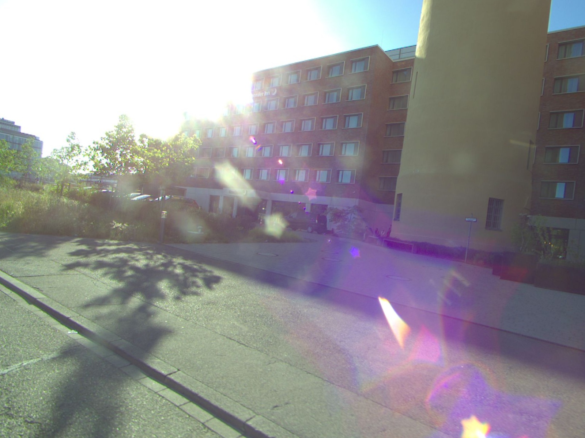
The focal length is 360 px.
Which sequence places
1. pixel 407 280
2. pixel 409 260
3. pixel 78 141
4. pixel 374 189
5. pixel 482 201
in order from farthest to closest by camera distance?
pixel 374 189
pixel 78 141
pixel 482 201
pixel 409 260
pixel 407 280

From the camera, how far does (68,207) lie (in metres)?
15.5

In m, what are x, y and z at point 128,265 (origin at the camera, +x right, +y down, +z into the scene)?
(-3.60, 0.99, 8.19)

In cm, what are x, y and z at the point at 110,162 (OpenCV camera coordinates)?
(-1104, -329, 2288)

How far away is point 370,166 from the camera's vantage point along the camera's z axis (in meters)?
39.7

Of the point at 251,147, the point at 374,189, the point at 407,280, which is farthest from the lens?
the point at 251,147

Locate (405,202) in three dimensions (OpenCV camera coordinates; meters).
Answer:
(7.76, -1.12, 24.33)

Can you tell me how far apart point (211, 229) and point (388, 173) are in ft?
89.4

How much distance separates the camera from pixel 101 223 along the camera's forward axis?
12839 mm

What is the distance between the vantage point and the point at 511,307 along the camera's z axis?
314 inches

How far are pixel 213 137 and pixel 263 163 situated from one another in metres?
11.8

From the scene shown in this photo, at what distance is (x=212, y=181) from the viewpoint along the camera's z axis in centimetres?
5540

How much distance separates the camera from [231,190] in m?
48.4

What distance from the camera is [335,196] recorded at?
40.6m

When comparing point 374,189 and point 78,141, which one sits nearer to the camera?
point 78,141

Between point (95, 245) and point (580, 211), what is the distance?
115 feet

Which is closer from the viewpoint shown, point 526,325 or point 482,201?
point 526,325

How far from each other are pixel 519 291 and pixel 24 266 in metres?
12.3

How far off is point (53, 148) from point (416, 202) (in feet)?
92.8

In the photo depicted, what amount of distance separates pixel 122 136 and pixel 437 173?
19372 millimetres

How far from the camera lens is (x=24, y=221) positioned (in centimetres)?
1181

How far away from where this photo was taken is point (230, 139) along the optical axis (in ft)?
176

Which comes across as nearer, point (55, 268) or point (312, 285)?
point (55, 268)
